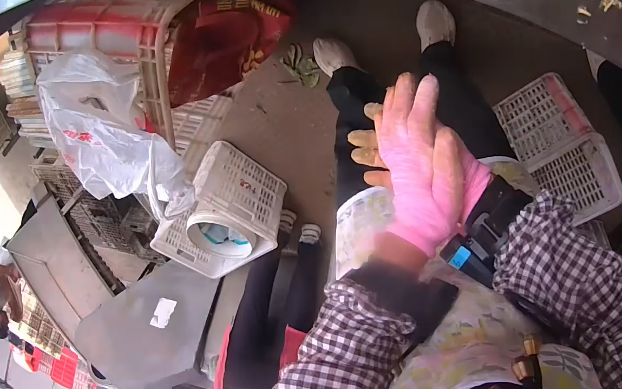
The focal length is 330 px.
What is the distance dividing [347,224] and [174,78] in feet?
1.786

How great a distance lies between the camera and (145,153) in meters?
0.468

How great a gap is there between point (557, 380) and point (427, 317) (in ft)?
0.524

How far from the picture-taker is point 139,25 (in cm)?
33.4

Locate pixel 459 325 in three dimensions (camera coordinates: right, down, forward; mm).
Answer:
(140, 128, 283)

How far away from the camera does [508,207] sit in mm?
265

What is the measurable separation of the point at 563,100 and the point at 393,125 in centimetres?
67.8

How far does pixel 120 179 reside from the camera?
18.67 inches

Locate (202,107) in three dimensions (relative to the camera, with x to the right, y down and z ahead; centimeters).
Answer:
(-25.8, -19.8, 72.9)

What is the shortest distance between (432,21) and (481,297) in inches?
27.23

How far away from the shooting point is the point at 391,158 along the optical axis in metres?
0.331

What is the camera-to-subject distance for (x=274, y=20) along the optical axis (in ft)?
2.131

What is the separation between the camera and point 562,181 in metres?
0.869

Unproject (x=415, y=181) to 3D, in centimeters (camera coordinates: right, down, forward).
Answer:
(9.6, -1.2, 29.7)

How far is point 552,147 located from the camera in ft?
2.112

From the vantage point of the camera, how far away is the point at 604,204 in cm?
70.7
